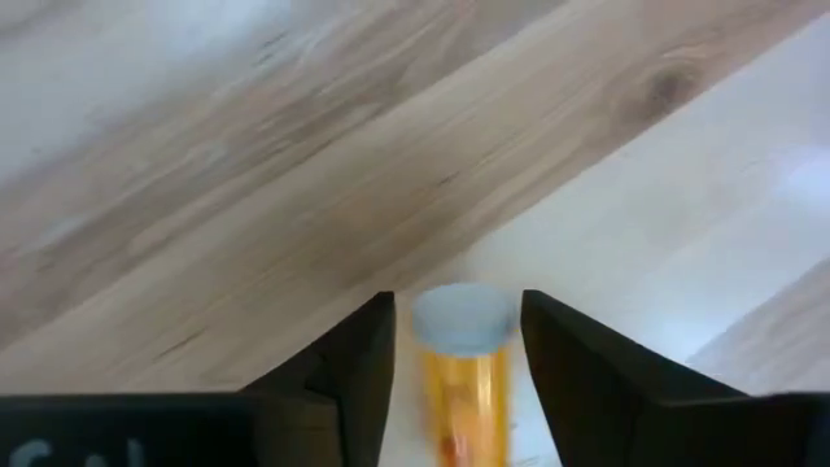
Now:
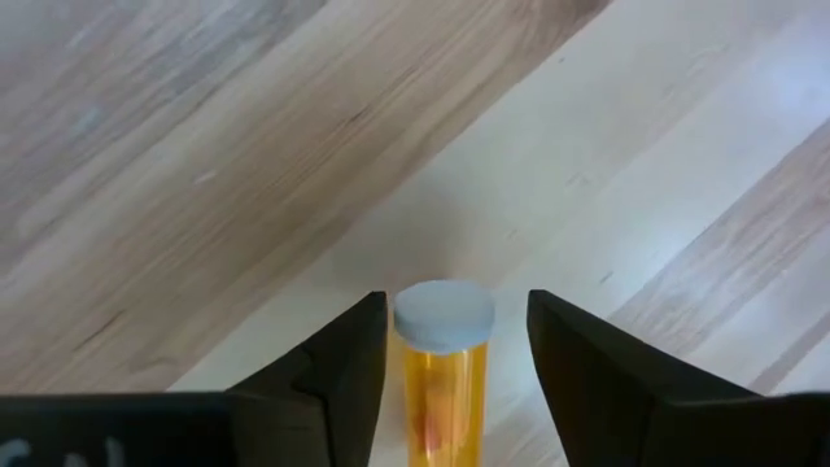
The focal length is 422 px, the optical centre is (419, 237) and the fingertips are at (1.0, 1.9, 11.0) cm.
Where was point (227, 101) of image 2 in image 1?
[336, 154]
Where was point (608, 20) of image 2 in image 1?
[674, 124]
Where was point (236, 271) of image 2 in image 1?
[319, 301]
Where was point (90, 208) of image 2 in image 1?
[199, 232]
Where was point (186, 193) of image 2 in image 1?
[285, 228]
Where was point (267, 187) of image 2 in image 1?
[357, 231]
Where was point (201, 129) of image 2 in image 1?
[310, 175]
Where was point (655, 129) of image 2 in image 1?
[708, 221]
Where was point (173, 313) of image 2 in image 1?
[253, 334]
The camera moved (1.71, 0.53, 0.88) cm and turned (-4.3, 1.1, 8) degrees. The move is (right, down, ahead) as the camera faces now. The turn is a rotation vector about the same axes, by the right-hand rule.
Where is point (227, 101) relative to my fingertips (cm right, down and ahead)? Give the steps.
Match in image 1: (336, 154)
Lens distortion: small
With the camera's turn undone = (336, 154) rotated by (4.3, -1.1, -8) degrees = (313, 134)
Shift in x = 313 - 227 = 86 px
Pixels from centre = 313 - 419 = -106 px
Depth = (focal length * move right - pixels from centre * move ahead) / shift = (422 * 1.71 - (-106) * 0.88) / 86 = (721.62 - (-93.28)) / 86 = 814.9 / 86 = 9.5 cm
Right of the camera = (x - centre x) * depth / focal length = (227 - 419) * 9.5 / 422 = -4.3 cm
Down from the camera = (y - centre y) * depth / focal length = (101 - 237) * 9.5 / 422 = -3.1 cm
Offset = (right, down, depth) - fingertips = (-4.3, -3.1, 9.5) - (1.0, 1.9, 11.0) = (-5.3, -5.0, -1.5) cm
Between the fingers? no
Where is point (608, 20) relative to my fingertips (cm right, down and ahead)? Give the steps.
Match in image 1: (674, 124)
Lens distortion: small
With the camera's turn undone = (674, 124) rotated by (4.3, -1.1, -8) degrees = (649, 56)
Shift in x = 649 - 608 = 41 px
Pixels from centre = 649 - 419 = 230 px
Depth = (focal length * move right - pixels from centre * move ahead) / shift = (422 * 1.71 - 230 * 0.88) / 41 = (721.62 - 202.4) / 41 = 519.22 / 41 = 12.7 cm
Right of the camera = (x - centre x) * depth / focal length = (608 - 419) * 12.7 / 422 = 5.7 cm
Down from the camera = (y - centre y) * depth / focal length = (20 - 237) * 12.7 / 422 = -6.5 cm
Offset = (right, down, depth) - fingertips = (5.7, -6.5, 12.7) - (1.0, 1.9, 11.0) = (4.7, -8.4, 1.7) cm
Between the fingers? no
